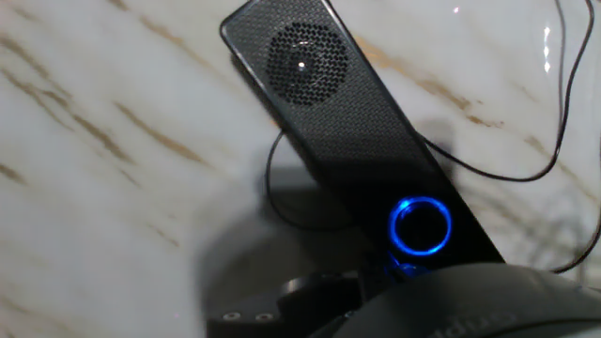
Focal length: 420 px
So how far away from us is the spot at pixel (x=348, y=92) in this picture?
(a) 34 centimeters
(b) 24 centimeters
(c) 16 centimeters
(b)
Compute the depth of the spot at pixel (x=455, y=184) in camera coordinates.
(a) 62 centimeters
(b) 44 centimeters
(c) 31 centimeters
(c)
Depth estimate for the spot at pixel (x=111, y=68), please.
(a) 43 centimeters
(b) 29 centimeters
(c) 19 centimeters
(b)
Estimate the true distance between the spot at pixel (x=111, y=68) and the spot at pixel (x=93, y=209).
(a) 10 centimeters
(b) 7 centimeters
(a)
Say the depth of the spot at pixel (x=194, y=36).
(a) 69 centimeters
(b) 18 centimeters
(c) 29 centimeters
(d) 44 centimeters
(c)
Tell me the distance from the camera to the spot at pixel (x=432, y=31).
(a) 89 centimeters
(b) 51 centimeters
(c) 157 centimeters
(d) 29 centimeters
(d)
The spot at pixel (x=93, y=209) is how far from the camera?
(a) 30 centimeters
(b) 7 centimeters
(c) 15 centimeters
(a)
At what distance from the camera does the spot at pixel (x=283, y=73) appear?
(a) 4 centimeters
(b) 23 centimeters
(c) 13 centimeters
(d) 7 centimeters
(b)
